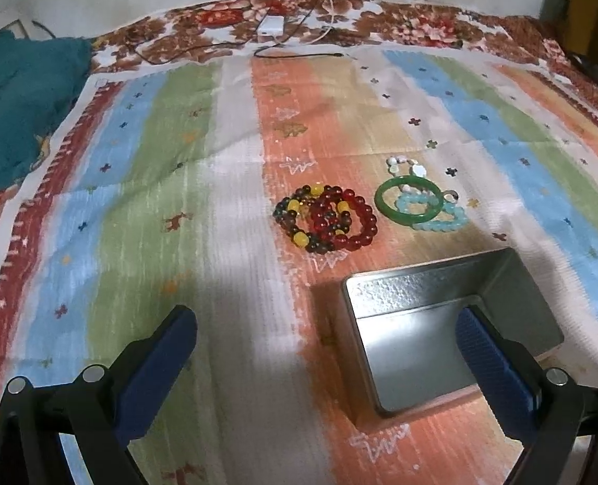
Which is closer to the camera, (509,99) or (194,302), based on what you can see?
(194,302)

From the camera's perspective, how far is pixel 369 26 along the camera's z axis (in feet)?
2.44

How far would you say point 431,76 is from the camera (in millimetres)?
574

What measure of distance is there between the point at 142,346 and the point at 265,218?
24.8cm

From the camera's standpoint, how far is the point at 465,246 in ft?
0.97

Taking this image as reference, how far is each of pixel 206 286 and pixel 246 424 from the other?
0.12m

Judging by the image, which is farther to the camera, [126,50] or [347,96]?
[126,50]

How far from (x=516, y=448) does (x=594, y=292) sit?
0.21m

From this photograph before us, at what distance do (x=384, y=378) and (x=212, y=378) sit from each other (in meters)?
0.13

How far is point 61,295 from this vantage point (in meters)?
0.26

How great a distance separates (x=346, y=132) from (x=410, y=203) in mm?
152

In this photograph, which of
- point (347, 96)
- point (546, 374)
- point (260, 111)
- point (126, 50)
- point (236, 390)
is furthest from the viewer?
point (126, 50)

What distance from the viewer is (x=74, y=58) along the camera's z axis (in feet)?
1.87

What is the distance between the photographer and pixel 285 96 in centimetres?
49.3

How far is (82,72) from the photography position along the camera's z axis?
1.895 ft

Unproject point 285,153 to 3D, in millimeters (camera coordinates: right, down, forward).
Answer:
(-18, -112, 392)

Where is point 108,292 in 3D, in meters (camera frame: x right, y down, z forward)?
(-0.182, 0.050, 0.266)

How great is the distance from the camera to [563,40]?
0.72m

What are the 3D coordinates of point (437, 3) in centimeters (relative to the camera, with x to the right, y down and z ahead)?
(48.7, -86.2, 84.1)

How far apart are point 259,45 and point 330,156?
0.48 meters

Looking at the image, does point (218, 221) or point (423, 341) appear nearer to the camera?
point (423, 341)

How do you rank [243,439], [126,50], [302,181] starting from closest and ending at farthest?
1. [243,439]
2. [302,181]
3. [126,50]

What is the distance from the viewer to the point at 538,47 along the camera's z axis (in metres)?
0.76
